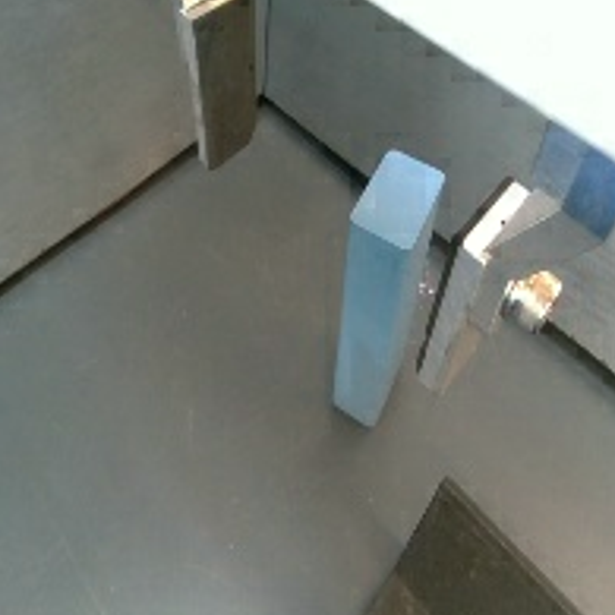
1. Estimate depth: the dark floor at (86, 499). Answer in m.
roughly 0.237 m
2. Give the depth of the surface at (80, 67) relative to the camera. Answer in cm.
roughly 31.8 cm
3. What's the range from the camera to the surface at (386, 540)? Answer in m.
roughly 0.233 m
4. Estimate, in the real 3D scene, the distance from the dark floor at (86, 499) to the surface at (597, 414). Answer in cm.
roughly 27.1 cm
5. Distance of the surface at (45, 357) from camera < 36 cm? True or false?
true
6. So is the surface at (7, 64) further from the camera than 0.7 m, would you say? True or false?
false
